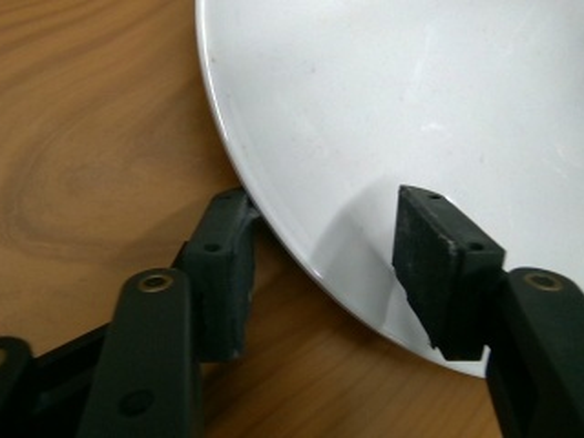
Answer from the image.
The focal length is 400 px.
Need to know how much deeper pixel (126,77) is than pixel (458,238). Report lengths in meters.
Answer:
0.040
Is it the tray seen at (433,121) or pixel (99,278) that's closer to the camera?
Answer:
pixel (99,278)
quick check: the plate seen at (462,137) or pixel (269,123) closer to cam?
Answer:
pixel (269,123)
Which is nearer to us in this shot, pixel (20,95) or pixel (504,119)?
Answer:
pixel (20,95)
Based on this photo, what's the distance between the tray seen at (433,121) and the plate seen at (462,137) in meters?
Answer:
0.012
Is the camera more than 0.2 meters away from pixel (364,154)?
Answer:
nope
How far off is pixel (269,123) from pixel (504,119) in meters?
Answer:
0.085
